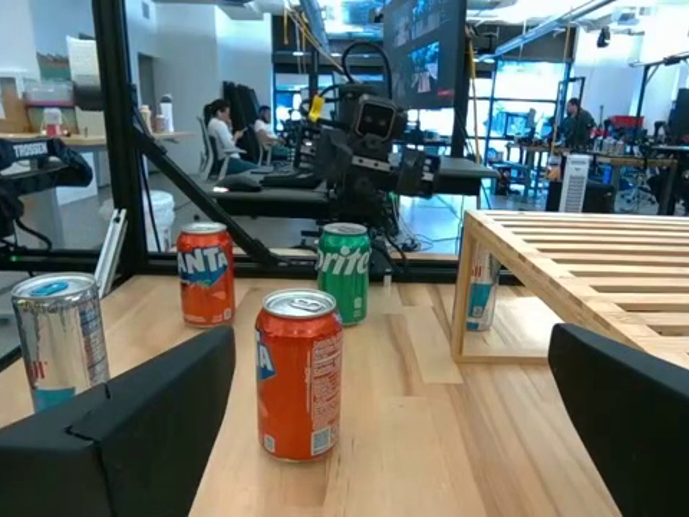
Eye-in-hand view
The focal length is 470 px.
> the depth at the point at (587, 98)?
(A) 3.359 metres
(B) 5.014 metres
B
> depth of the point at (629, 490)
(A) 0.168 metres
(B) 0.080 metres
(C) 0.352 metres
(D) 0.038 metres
B
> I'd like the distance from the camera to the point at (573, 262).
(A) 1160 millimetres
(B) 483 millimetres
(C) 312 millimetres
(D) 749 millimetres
C
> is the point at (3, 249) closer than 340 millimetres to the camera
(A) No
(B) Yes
A
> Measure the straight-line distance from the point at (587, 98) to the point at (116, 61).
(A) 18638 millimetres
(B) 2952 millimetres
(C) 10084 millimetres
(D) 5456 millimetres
D
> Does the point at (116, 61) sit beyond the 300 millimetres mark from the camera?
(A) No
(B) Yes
B
